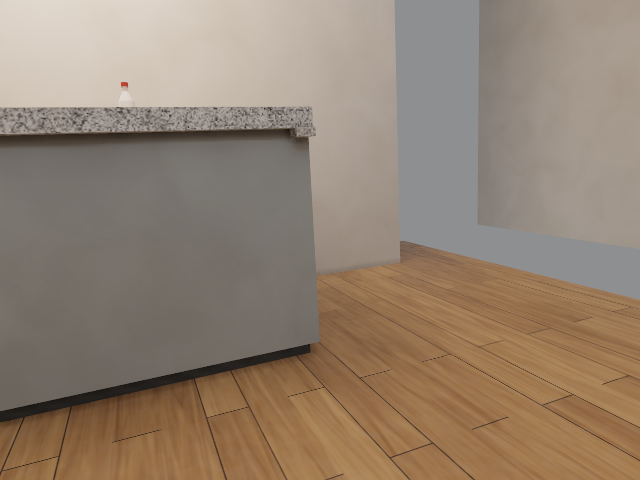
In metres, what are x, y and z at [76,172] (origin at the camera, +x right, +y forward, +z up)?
(-0.731, 1.346, 0.203)

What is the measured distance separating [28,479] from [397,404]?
39.33 inches

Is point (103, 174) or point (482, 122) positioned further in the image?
point (482, 122)

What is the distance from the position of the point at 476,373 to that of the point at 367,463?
0.60 m

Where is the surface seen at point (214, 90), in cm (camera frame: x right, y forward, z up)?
(-59.9, 254.5, 84.9)

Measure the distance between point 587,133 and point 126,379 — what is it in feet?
11.91

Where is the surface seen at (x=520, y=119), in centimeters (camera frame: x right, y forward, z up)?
(182.1, 407.3, 109.4)

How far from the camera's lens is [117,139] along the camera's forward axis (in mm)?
1376

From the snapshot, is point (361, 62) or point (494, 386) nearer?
point (494, 386)

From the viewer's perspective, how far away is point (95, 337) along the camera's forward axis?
143.0 cm

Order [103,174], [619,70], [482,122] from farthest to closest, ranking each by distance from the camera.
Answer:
[482,122] → [619,70] → [103,174]

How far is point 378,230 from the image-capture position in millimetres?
3094

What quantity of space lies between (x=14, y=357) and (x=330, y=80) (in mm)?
2219

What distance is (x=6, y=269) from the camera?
131.0cm

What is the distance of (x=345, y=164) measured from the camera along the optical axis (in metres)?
2.93

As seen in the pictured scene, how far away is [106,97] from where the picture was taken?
2340 mm

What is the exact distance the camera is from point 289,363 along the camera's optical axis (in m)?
1.69

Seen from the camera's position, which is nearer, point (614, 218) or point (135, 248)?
point (135, 248)

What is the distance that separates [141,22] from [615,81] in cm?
321.4

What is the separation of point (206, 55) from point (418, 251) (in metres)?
2.09

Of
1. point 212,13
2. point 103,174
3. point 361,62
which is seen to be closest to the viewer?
point 103,174

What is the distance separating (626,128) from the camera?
322.6 centimetres

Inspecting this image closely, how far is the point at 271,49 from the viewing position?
2638 mm
